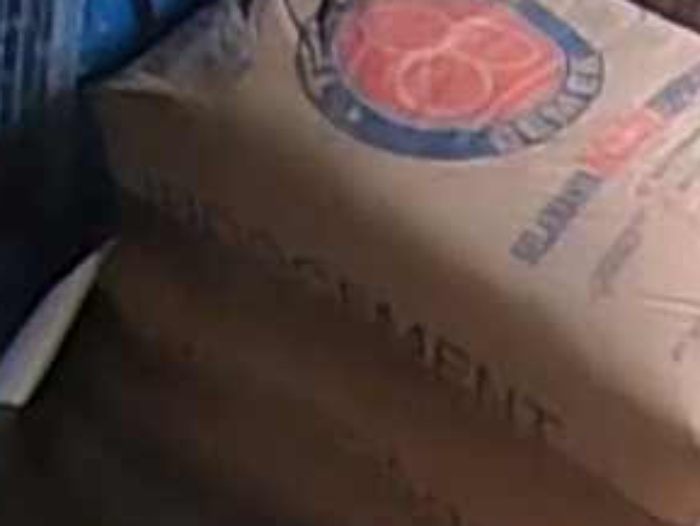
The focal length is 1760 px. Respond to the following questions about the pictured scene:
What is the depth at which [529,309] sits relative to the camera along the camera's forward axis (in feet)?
3.948

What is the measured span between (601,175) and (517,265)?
0.110 metres

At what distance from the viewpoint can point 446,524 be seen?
1307 mm

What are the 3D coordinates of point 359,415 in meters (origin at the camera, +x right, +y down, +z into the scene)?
(0.008, 0.114, 1.326)

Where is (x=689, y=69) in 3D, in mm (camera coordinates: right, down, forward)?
(266, -152, 1360)

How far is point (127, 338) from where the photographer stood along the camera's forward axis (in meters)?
1.429

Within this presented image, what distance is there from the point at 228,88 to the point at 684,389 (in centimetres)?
41.7

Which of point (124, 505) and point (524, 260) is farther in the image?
point (124, 505)

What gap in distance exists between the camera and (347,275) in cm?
129.6

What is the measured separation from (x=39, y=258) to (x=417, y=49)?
34.8cm

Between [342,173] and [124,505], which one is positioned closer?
[342,173]

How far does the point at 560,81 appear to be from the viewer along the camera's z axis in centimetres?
134.1

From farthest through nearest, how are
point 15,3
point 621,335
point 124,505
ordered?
point 124,505
point 15,3
point 621,335

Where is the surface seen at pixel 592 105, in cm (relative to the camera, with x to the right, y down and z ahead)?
(18.4, -12.0, 132.1)

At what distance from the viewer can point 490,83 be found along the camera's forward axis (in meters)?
1.325

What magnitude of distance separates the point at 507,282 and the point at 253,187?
0.232m

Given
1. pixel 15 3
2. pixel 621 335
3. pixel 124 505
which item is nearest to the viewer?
pixel 621 335

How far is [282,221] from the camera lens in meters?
1.322

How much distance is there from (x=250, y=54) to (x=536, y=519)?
407 mm

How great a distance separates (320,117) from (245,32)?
11.1cm

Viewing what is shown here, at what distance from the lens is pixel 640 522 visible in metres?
1.219

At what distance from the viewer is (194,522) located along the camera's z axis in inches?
59.63

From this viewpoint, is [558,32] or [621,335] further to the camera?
[558,32]
